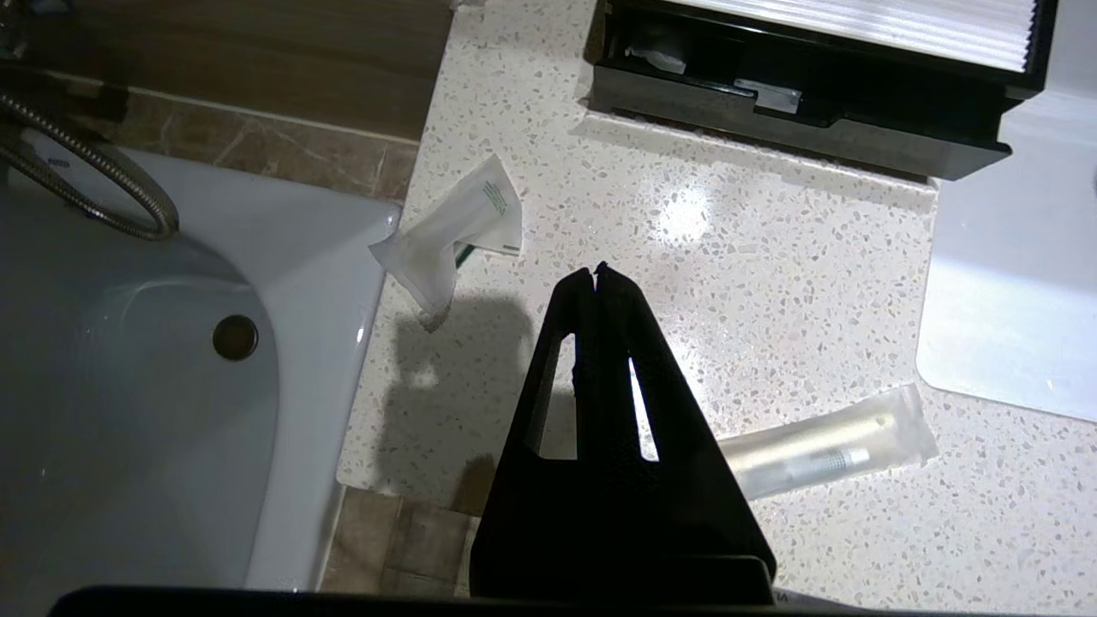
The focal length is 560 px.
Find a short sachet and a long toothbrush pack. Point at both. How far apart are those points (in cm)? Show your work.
Short sachet: at (459, 229), depth ≈ 30.9 cm
Long toothbrush pack: at (826, 451), depth ≈ 30.9 cm
Difference in the image plane ≈ 23.8 cm
Depth difference = 30.9 − 30.9 = 0.0 cm
Distance = √(difference in the image plane² + depth difference²) = √(23.8² + 0.0²) = 23.8 cm
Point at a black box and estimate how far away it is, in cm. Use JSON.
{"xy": [798, 137], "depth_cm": 31.1}
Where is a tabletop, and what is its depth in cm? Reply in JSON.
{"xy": [754, 283], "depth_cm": 32.7}
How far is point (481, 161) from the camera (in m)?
0.34
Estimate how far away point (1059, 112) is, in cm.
46.4
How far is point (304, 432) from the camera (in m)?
0.56
